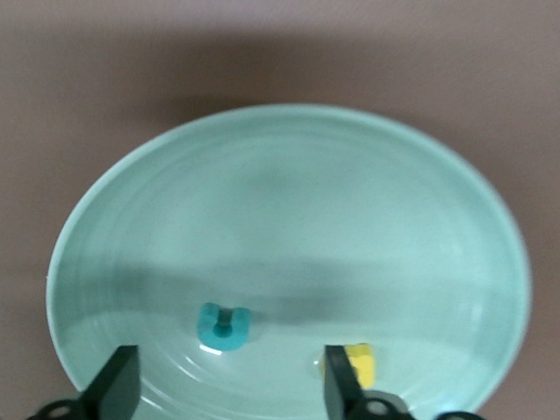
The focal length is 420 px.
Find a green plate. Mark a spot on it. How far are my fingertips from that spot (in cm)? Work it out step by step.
Where the fingertips would meet: at (231, 362), depth: about 16.4 cm
Green plate: at (288, 199), depth: about 17.2 cm
Ahead = object depth - fingertip depth = 17.2 - 16.4 = 0.8 cm
Right of the fingertips: about 2.3 cm
Down from the fingertips: about -6.4 cm
Straight-line distance = sqrt(ahead^2 + right^2 + down^2) = sqrt(0.8^2 + 2.3^2 + (-6.4)^2) = 6.8 cm
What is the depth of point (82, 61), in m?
0.153
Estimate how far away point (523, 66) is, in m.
0.152
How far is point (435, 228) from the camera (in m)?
0.174
